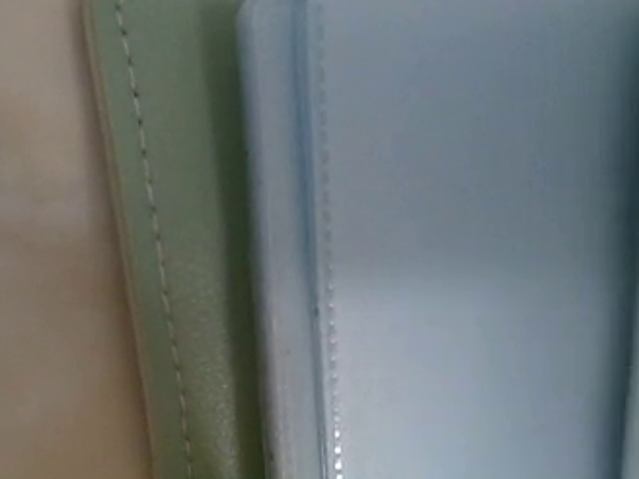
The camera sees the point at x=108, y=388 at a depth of 0.08 m.
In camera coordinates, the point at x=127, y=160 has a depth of 0.08 m.
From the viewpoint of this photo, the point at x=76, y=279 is 0.08 m away.
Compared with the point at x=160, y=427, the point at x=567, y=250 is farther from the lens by 0.02 m.
